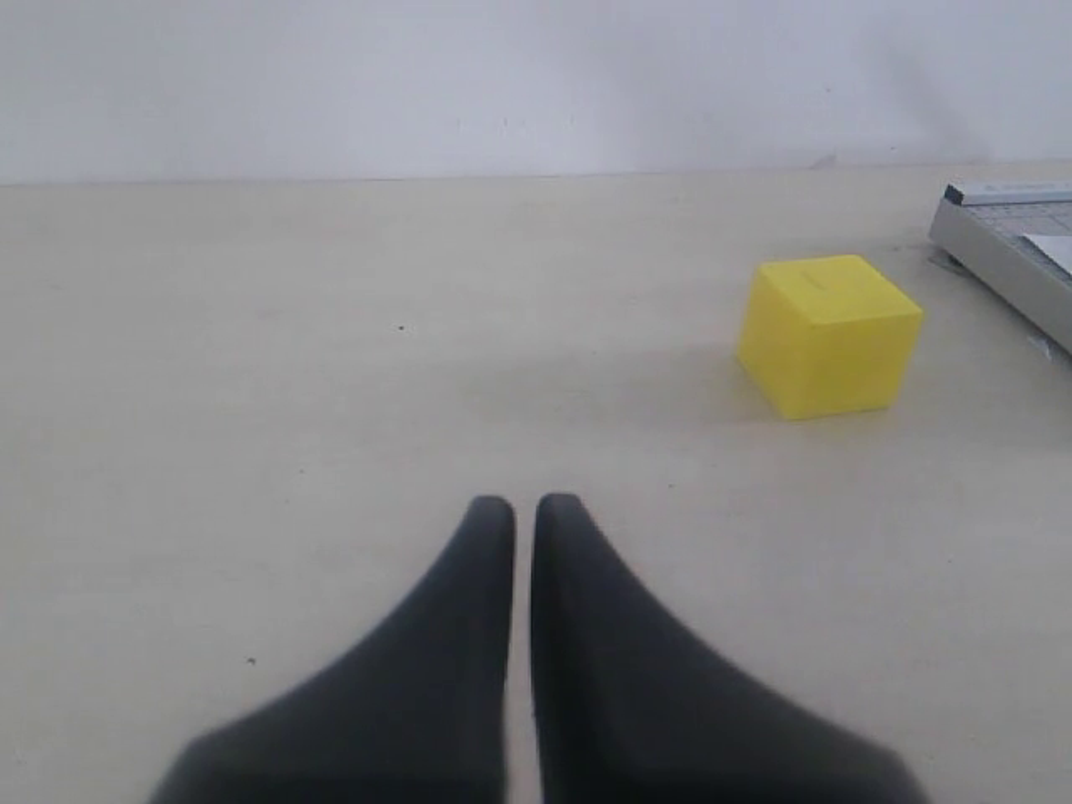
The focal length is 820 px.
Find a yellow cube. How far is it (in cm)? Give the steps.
Position in the image: (829, 335)
Edges: (738, 345), (919, 327)
Apparent size = sqrt((919 - 738)**2 + (345 - 327)**2) = 182 px
Real size ~ 9.2 cm
Depth = focal length * real size / apparent size = 820 * 9.2 / 182 = 41.5 cm
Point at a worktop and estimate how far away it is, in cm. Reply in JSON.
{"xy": [253, 371], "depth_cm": 44.4}
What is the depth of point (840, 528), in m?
0.360
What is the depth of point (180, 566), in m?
0.333
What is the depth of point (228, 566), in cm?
33.4
